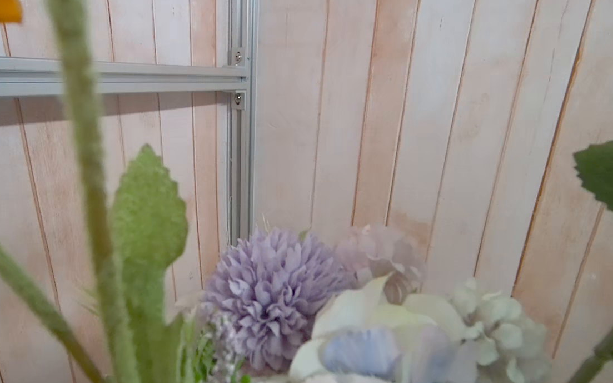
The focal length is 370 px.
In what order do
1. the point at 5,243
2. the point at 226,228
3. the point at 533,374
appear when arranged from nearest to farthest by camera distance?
the point at 533,374 → the point at 5,243 → the point at 226,228

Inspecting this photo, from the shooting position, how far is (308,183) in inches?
25.78

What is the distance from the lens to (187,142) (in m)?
0.569

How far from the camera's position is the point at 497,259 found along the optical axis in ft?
1.866

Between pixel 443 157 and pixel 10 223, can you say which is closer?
pixel 10 223

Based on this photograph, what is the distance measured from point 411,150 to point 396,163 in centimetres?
2.8

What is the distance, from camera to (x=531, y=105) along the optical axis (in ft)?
1.702

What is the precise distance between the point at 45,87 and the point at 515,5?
1.753ft

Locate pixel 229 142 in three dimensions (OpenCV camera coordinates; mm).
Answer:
(-139, -80, 662)

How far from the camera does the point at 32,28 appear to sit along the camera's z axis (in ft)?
1.149

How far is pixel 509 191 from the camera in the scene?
0.547 meters

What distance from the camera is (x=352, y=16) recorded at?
575mm

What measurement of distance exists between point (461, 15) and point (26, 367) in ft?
2.160

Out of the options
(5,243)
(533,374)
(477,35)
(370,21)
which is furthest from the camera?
(370,21)

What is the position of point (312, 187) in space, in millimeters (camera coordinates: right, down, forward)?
(7, -4, 653)

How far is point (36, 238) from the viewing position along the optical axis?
371mm

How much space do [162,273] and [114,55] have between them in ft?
1.494

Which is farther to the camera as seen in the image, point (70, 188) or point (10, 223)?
point (70, 188)

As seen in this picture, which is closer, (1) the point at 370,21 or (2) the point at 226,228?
(1) the point at 370,21

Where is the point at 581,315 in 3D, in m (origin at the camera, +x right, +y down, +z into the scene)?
(0.371, 0.161, 0.542)

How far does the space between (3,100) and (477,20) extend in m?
0.550

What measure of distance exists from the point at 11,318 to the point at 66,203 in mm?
126

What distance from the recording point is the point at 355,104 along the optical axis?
23.57 inches
